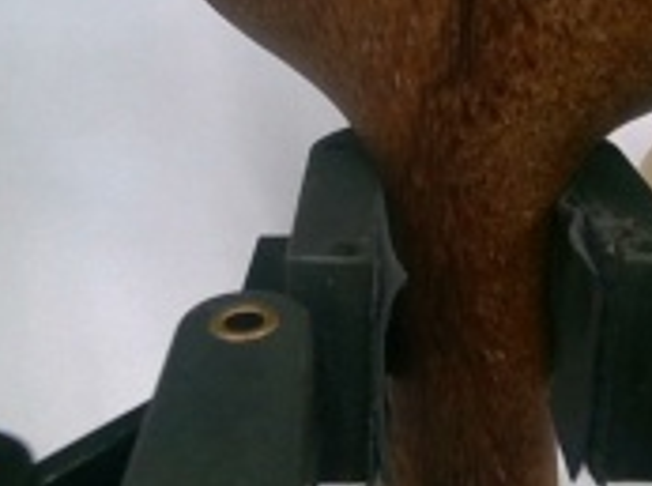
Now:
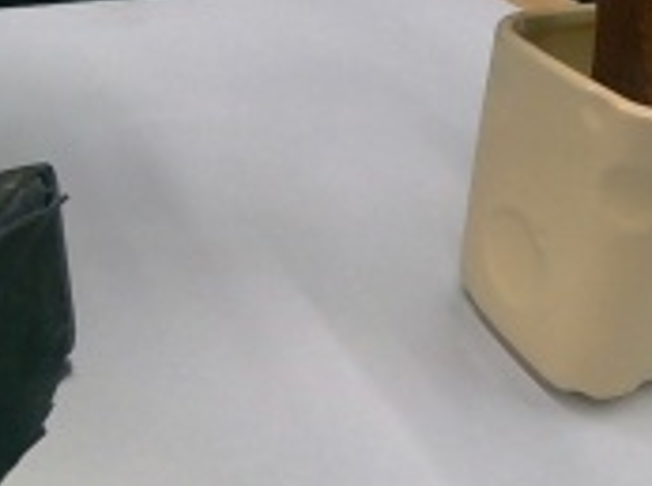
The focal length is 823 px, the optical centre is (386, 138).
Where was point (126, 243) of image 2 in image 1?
[226, 85]
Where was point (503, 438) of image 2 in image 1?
out of view
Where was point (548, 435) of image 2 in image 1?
out of view
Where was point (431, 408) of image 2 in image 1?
hidden
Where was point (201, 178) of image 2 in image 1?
hidden
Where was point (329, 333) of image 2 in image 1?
hidden
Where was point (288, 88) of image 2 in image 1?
out of view
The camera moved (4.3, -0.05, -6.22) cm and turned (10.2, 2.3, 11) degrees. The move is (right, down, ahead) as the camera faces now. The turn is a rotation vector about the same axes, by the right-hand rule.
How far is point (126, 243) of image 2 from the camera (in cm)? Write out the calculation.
Match in image 1: (226, 85)
Lens distortion: small
Without the rotation = (226, 85) rotated by (-10.2, -2.3, -11) degrees = (197, 267)
Parallax in x = 197 - 126 = 71 px
Pixels from centre = 197 - 386 = -189 px
Depth = (focal length × move right - pixels from centre × move ahead) / parallax = (823 × 4.3 - (-189) × (-6.22)) / 71 = (3538.9 - 1175.58) / 71 = 2363.32 / 71 = 33.3 cm
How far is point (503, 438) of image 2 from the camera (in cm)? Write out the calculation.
Match in image 1: out of view, so can't triangulate
Depth by eye ≈ 25.6 cm
